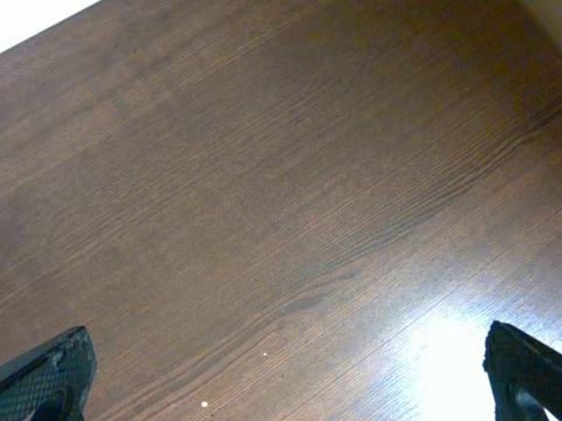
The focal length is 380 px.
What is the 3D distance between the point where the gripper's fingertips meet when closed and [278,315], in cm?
30.1

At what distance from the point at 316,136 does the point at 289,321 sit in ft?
0.66

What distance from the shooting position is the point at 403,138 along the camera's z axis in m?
0.43

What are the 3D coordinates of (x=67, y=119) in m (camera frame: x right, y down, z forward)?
(-0.233, -0.099, 0.408)

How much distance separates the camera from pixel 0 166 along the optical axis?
0.39 metres

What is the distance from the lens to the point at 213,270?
0.39 meters

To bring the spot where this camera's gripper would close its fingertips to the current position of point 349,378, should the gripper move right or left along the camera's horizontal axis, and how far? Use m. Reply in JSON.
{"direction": "right", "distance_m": 0.070}

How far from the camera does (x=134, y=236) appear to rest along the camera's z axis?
39.0 centimetres

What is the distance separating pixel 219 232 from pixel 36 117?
23.6cm

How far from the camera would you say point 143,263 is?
38.6 cm

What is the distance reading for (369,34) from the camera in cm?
45.7

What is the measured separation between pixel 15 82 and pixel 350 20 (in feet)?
1.28

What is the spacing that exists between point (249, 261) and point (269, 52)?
0.799 ft

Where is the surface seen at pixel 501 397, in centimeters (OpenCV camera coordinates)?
(4.9, 4.1, 8.4)

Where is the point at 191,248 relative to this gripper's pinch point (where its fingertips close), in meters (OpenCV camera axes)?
(-0.091, 0.005, 0.298)

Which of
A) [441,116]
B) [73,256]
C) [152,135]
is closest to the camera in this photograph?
[73,256]

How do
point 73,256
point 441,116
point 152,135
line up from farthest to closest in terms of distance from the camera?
point 441,116, point 152,135, point 73,256

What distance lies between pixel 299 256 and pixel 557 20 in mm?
432

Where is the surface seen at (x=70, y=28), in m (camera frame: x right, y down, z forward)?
(-0.241, -0.209, 0.428)

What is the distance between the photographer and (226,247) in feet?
1.30

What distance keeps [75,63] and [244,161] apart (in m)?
0.22

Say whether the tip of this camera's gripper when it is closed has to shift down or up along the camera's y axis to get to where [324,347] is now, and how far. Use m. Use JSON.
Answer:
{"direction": "down", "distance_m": 0.104}

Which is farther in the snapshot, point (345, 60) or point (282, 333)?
point (345, 60)

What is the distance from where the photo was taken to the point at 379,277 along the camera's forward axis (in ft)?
1.32

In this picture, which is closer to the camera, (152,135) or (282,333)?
(282,333)

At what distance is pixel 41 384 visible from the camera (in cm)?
7.2
